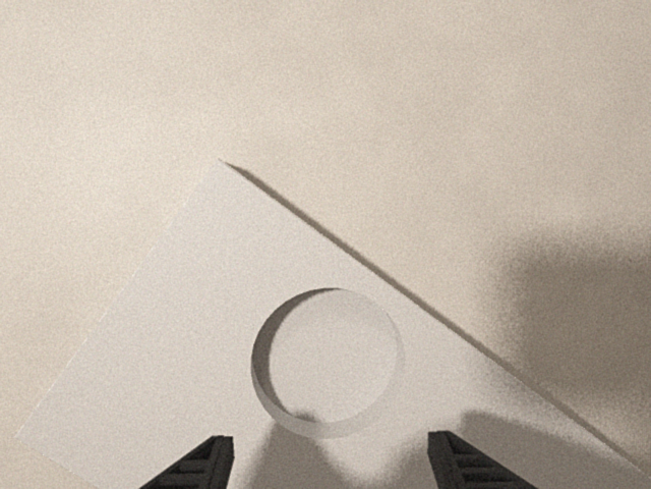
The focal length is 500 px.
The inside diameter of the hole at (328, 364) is 5.3 cm.
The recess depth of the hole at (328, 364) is 1.2 cm.
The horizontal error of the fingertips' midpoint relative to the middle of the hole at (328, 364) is 1.0 cm.
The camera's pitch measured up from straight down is 8 deg.
